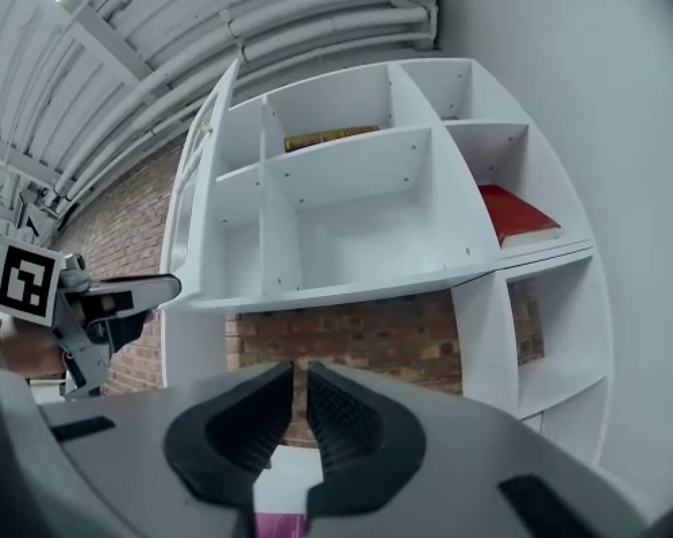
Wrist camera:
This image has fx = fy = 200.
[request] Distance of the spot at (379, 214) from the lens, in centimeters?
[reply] Around 61.8 centimeters.
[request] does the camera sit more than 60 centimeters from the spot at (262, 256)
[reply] No.
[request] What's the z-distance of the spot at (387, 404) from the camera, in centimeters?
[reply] Around 6.5 centimeters.
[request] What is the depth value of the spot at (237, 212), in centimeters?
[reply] Around 59.4 centimeters.
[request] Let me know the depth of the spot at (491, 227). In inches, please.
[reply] Around 12.8 inches.
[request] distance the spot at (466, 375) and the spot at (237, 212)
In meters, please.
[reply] Around 0.797 meters.
